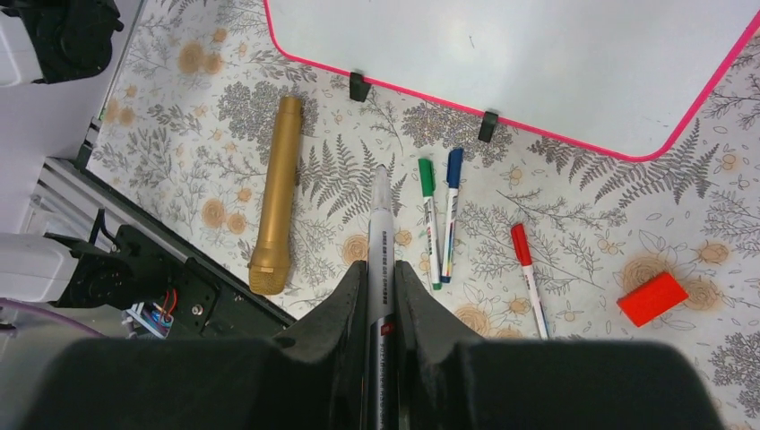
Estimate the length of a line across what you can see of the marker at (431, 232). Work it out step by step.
True size: about 13.9 cm
Opposite edges: (425, 159), (437, 289)
Size in pixels = sqrt((437 - 425)^2 + (289 - 159)^2) = 131 px
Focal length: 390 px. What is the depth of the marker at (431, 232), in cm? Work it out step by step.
Depth = focal length * true size / size in pixels = 390 * 13.9 / 131 = 41.4 cm
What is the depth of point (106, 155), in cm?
58.7
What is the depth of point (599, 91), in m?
0.31
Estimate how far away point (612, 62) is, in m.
0.30
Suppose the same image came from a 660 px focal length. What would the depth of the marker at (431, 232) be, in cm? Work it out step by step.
Depth = focal length * true size / size in pixels = 660 * 13.9 / 131 = 70.0 cm
